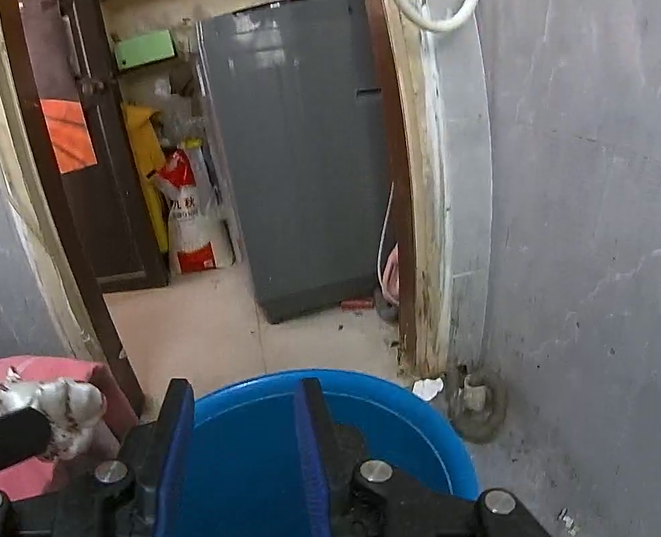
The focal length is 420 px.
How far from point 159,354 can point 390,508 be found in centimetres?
118.4

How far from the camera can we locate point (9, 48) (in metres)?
0.49

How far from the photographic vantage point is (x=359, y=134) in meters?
1.04

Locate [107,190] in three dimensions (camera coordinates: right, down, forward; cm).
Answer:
(-78.3, -29.1, 131.6)

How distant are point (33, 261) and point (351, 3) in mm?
942

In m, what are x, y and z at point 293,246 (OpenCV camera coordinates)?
(-0.098, -0.060, 1.106)

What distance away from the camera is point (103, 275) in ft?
4.73

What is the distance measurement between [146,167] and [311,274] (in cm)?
79.6

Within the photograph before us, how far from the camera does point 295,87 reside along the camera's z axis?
3.104 ft

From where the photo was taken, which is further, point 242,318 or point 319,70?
point 242,318

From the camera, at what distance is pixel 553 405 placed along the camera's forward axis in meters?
0.63

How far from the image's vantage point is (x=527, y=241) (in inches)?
26.02

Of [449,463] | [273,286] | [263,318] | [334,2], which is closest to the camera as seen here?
[449,463]

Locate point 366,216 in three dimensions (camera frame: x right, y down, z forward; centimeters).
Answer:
(10.1, -14.1, 112.9)

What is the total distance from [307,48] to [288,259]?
21.93 inches

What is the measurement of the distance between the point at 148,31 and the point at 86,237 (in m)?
0.99

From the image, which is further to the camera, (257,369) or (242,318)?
(242,318)

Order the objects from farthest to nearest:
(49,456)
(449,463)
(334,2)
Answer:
(334,2), (449,463), (49,456)

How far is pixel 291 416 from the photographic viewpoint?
35.2 centimetres

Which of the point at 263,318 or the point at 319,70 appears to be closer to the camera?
the point at 319,70

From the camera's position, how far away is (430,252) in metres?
0.80

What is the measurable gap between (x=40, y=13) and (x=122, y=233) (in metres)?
0.92

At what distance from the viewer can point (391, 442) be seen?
0.31 metres
